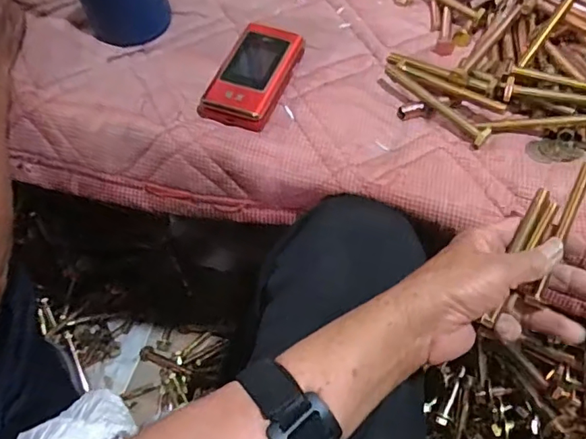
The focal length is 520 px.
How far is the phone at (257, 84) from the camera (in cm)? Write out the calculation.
Edges: (277, 28), (225, 125)
True span parallel to the image plane ≈ 9.6 cm
Span in the image = √((277 - 225)² + (125 - 28)²) = 110 px
Distance from the camera = focal length × true span / span in the image = 520 × 9.6 / 110 = 45.4 cm
